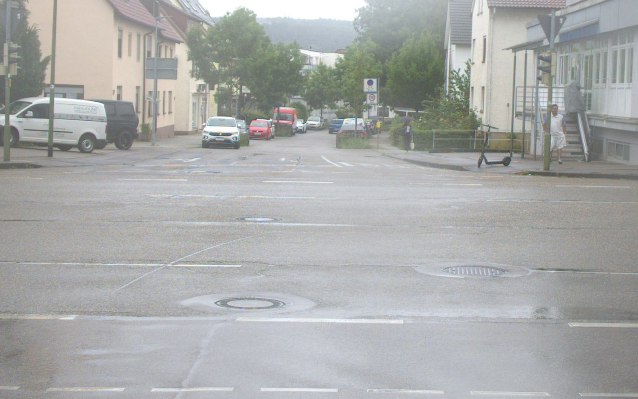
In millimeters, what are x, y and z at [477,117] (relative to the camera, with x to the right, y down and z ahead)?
(8698, -4502, 75582)

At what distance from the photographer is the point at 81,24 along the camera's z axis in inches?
2585

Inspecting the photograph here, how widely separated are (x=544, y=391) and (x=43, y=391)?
11.0ft

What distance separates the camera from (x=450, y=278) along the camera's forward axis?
15.2 meters

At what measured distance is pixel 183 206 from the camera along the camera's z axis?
893 inches

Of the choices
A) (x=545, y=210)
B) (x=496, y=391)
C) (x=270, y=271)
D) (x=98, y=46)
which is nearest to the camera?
(x=496, y=391)

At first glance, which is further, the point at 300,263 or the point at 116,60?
the point at 116,60

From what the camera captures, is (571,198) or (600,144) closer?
(571,198)

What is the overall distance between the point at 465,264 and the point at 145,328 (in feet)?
17.2

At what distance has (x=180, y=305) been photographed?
1329 cm

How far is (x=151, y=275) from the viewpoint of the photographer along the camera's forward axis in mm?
15157

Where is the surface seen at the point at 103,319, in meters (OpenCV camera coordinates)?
(-1.96, 1.08, 12.51)

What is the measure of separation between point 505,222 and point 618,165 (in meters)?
16.1

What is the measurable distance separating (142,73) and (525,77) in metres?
20.5

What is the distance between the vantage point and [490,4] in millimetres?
79361

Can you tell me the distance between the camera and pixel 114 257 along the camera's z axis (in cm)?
1648

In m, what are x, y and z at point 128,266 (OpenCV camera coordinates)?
(-2.21, 0.78, 16.00)

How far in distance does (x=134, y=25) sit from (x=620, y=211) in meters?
47.9

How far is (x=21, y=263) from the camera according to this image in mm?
16120

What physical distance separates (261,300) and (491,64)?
216 ft

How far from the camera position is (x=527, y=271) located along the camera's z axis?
1611cm

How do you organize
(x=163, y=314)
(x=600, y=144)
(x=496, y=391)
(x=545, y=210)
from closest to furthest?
(x=496, y=391)
(x=163, y=314)
(x=545, y=210)
(x=600, y=144)
